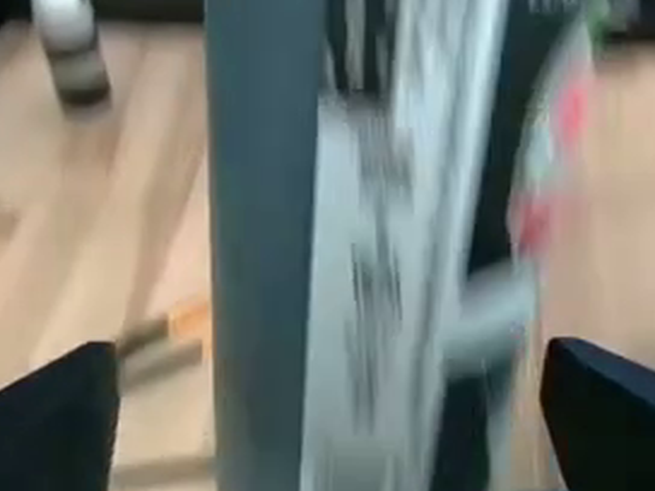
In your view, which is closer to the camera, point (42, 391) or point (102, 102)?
point (42, 391)

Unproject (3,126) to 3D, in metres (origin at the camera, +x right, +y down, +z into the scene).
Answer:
(-0.207, -0.076, 0.487)

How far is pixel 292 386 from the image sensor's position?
104 mm

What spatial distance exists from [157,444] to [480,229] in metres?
0.271

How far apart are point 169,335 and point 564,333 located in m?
0.185

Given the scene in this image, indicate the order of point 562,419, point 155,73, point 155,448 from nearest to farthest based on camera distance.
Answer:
1. point 562,419
2. point 155,448
3. point 155,73

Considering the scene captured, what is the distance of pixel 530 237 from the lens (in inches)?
3.88

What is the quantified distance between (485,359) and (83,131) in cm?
42.3

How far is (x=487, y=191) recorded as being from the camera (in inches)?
3.52

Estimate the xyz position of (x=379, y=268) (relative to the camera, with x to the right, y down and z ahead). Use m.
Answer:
(0.006, 0.003, 0.092)

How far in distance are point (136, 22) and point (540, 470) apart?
41.8cm

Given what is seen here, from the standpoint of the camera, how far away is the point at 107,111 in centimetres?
49.2

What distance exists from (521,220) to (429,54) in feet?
0.087

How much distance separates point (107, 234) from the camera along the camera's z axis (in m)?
0.419

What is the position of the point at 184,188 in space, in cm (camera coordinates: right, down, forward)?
(-8.2, -3.2, 44.2)

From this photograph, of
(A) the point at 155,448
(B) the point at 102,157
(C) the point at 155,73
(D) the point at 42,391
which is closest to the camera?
(D) the point at 42,391

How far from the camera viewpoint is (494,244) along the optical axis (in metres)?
0.094

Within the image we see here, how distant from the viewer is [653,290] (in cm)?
38.6

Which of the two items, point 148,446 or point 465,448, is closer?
point 465,448

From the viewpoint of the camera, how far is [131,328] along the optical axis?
1.231ft

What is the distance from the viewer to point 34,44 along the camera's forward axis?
55.1 cm

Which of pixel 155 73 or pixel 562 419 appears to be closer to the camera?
pixel 562 419
